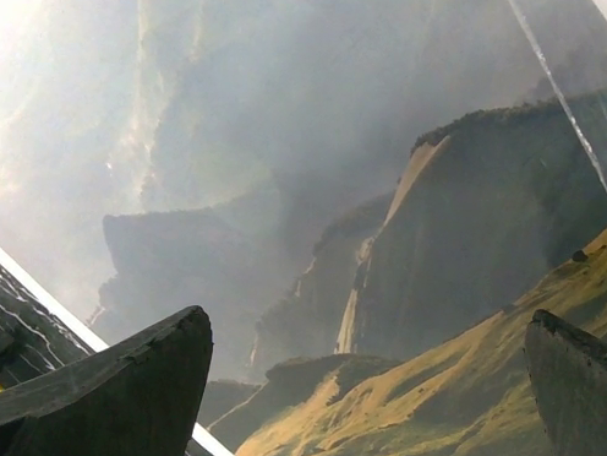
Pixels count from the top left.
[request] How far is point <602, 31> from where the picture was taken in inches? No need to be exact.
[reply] approximately 4 in
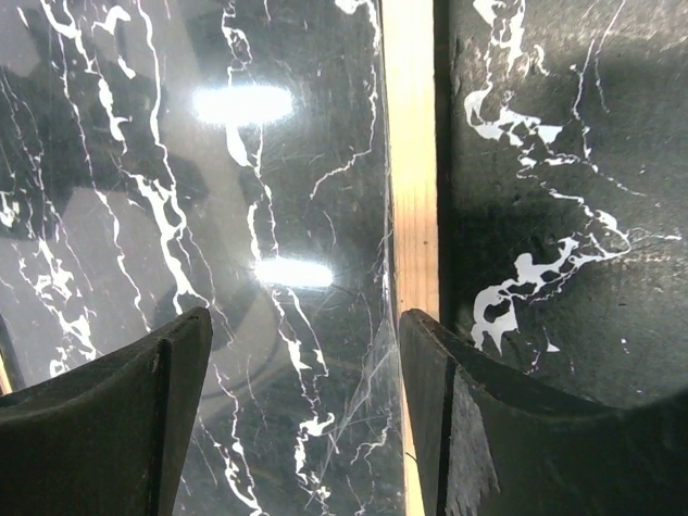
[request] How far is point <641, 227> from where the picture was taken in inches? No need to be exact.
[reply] approximately 6 in
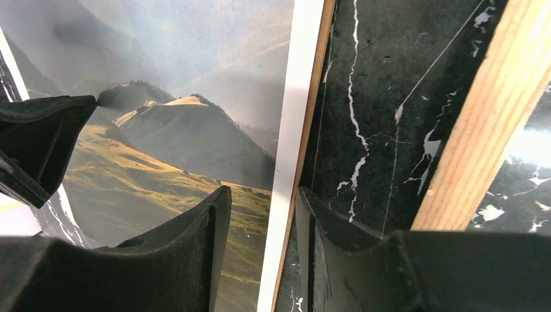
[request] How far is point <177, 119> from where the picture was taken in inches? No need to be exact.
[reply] approximately 7 in
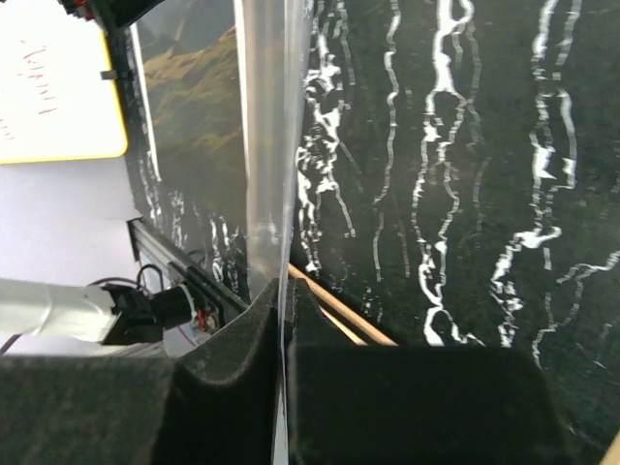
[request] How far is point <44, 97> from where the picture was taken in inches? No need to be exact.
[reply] approximately 26 in
